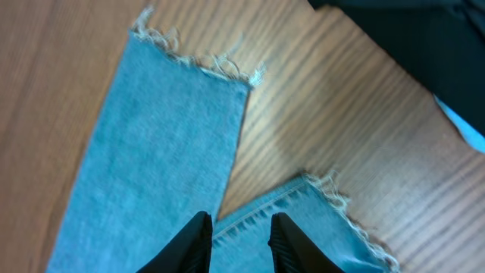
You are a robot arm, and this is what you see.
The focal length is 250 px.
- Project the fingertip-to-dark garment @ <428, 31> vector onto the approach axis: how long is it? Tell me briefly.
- About 4.0 inches.
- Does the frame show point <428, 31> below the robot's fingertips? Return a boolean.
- False.
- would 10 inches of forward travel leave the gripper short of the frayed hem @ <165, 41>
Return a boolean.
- False
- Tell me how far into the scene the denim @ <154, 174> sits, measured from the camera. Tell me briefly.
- About 9.7 inches from the camera.
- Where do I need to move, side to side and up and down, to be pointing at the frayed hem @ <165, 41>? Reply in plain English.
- Needs 2.6 inches to the left and 2.3 inches up to point at the frayed hem @ <165, 41>.
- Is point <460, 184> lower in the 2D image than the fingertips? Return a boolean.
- False.
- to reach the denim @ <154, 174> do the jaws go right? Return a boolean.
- False
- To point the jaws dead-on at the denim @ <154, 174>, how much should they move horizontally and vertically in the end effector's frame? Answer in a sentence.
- The sideways and vertical offset from the gripper's axis to the denim @ <154, 174> is 3.4 inches to the left and 2.6 inches down.
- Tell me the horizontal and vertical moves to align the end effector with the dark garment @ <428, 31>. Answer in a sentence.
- Translate 4.8 inches to the right and 2.6 inches up.
